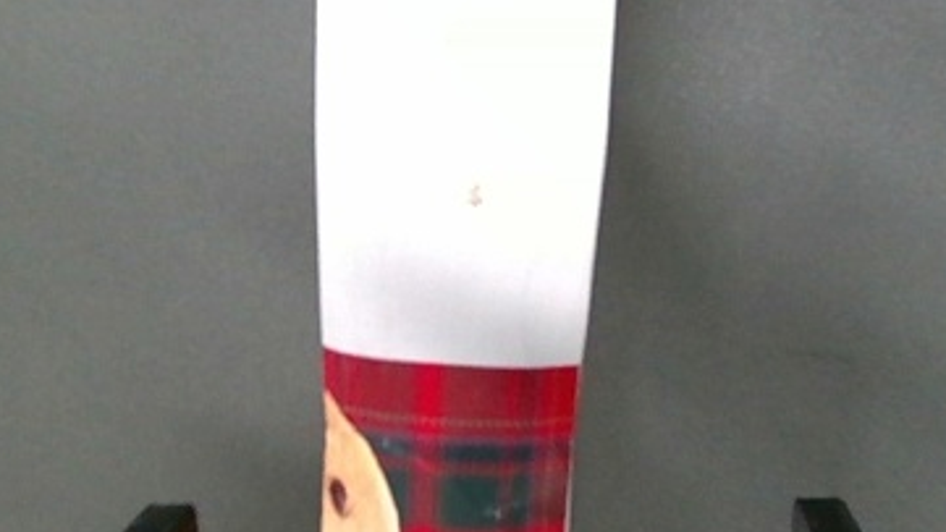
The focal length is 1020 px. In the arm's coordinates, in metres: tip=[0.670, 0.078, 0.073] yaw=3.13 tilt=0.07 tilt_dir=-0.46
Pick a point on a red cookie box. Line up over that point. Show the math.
Red cookie box: pixel (475, 61)
Where the gripper would land: (487, 504)
Offset right in the picture ≈ 0.002 m
Offset up in the picture ≈ 0.071 m
Picture right, in the arm's axes = (cos(yaw), sin(yaw)) = (cos(3.13), sin(3.13)) = (-1.000, 0.012)
Picture up, in the arm's axes = (-sin(yaw), cos(yaw)) = (-0.012, -1.000)
Move = offset right × picture right + offset up × picture up = 0.002 × (-1.000, 0.012) + 0.071 × (-0.012, -1.000) = (-0.003, -0.071) m
Target = tip + move = (0.670, 0.078) + (-0.003, -0.071) = (0.667, 0.007) m
Distance to move = √((-0.003)² + (-0.071)²) = 0.071 m
Lined up to begin with (within 0.02 m)? 0.071 ≥ 0.02, so no
